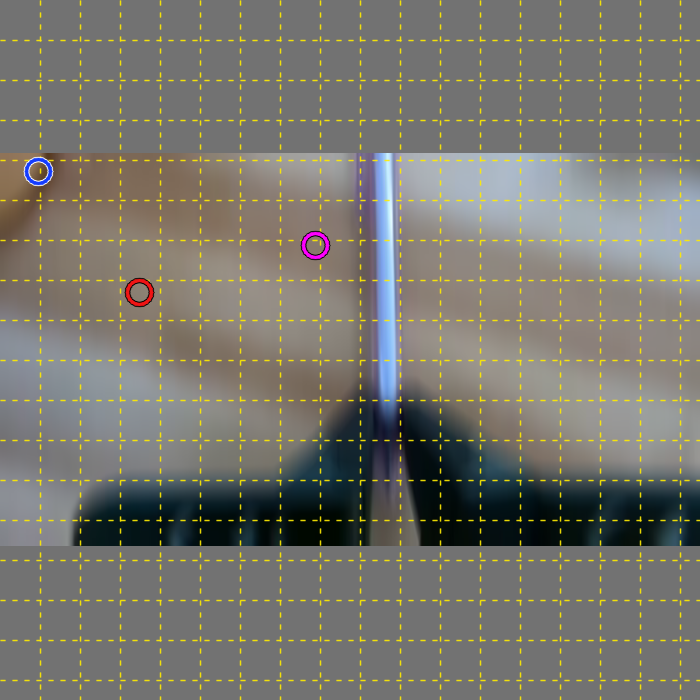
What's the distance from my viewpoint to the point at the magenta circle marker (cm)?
11.8

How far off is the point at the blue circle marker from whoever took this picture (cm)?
12.0

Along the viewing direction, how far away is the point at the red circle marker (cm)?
11.6

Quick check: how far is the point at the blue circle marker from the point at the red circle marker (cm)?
5.6

